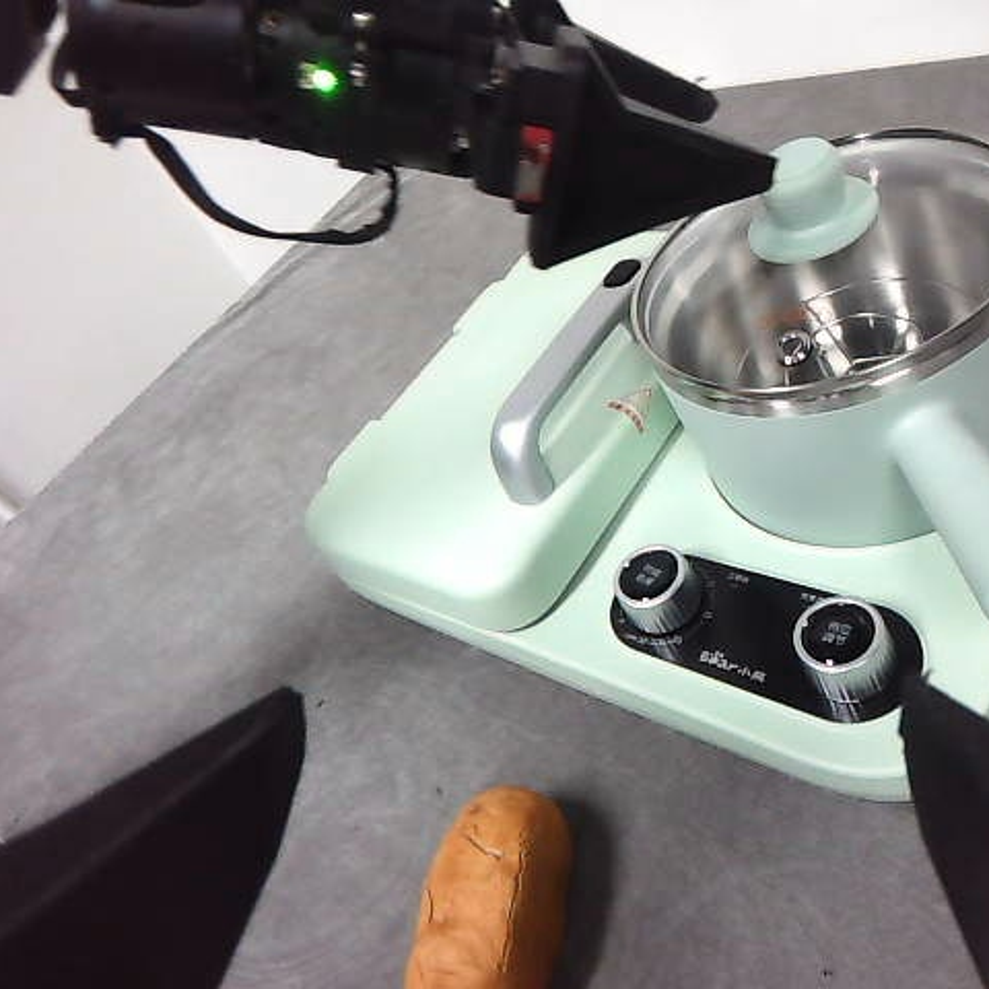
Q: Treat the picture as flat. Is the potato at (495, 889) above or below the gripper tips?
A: below
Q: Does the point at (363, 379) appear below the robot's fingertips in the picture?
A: no
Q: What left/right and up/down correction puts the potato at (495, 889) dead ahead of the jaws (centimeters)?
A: left: 4.1 centimeters, down: 19.5 centimeters
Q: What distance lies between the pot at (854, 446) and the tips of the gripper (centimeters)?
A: 23.2 centimeters
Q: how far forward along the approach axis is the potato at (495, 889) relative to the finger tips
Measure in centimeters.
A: 17.0 centimeters
